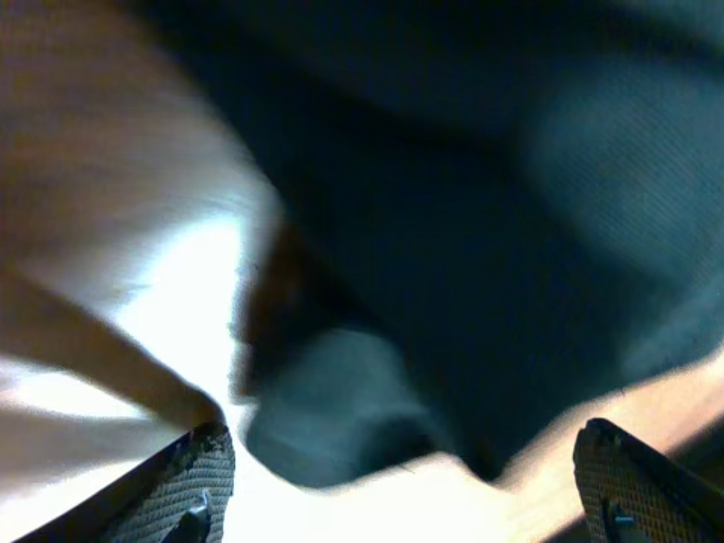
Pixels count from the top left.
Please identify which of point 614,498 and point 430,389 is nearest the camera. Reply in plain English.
It looks like point 614,498 is nearer.
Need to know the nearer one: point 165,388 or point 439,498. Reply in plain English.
Point 165,388 sits closer.
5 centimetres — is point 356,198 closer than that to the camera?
No.
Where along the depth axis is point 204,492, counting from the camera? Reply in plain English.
Maybe 8.9 centimetres.
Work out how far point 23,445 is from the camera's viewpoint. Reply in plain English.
The depth is 8.1 centimetres.
